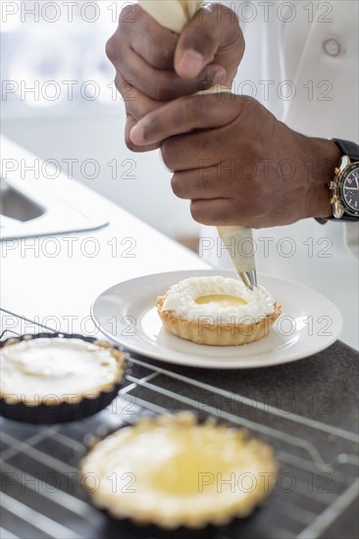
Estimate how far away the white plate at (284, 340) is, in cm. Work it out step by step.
Opposite edges: (92, 318), (342, 318)
True size: about 19.0 cm
Size in the image = 342 - 92 = 250 px
Focal length: about 1180 px
Distance = focal length * true size / size in the image = 1180 * 19.0 / 250 = 89.7 cm
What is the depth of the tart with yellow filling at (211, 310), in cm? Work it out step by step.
Opposite edges: (156, 309), (281, 309)
True size: about 9.4 cm
Size in the image = 281 - 156 = 125 px
Distance = focal length * true size / size in the image = 1180 * 9.4 / 125 = 88.7 cm
